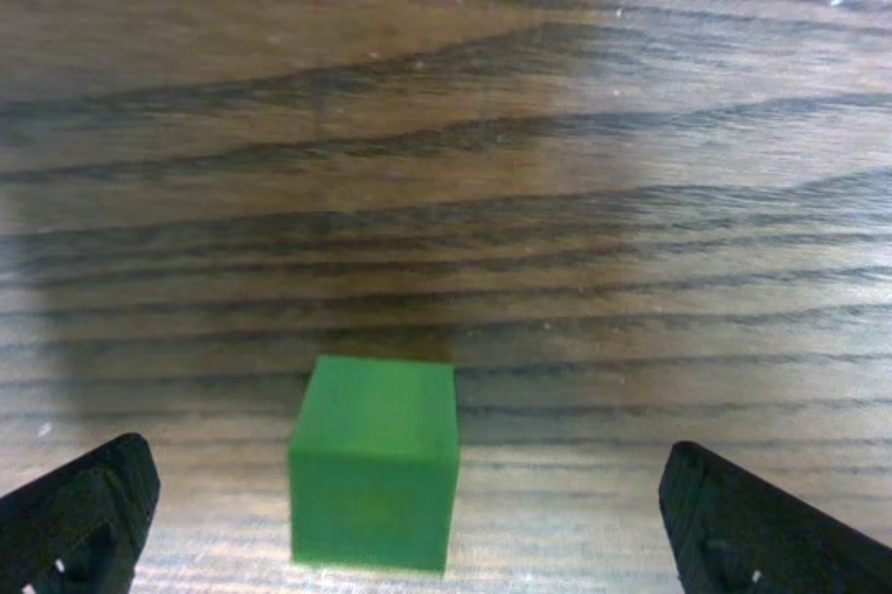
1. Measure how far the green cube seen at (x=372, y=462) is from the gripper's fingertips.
roughly 2.2 centimetres
